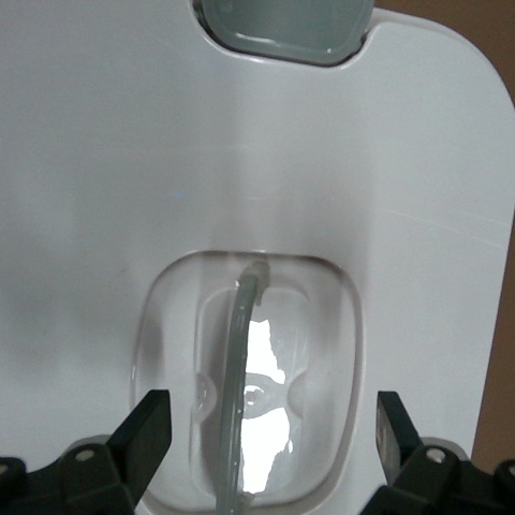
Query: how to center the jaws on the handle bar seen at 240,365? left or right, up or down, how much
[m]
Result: 0.018 meters to the left, 0.010 meters up
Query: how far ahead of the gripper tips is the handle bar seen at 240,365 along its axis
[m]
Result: 0.035 meters
